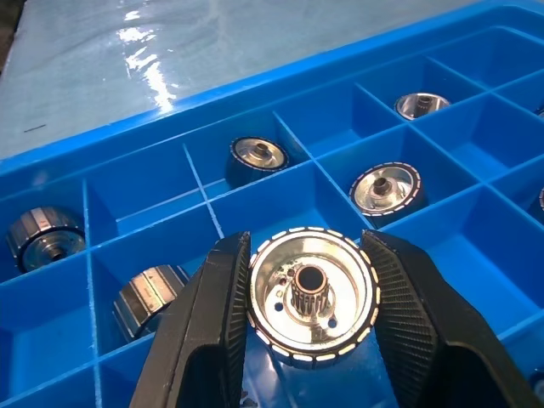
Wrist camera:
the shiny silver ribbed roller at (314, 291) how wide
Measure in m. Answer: 0.034
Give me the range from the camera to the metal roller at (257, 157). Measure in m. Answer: 0.187
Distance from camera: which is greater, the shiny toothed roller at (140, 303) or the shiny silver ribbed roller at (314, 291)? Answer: shiny toothed roller
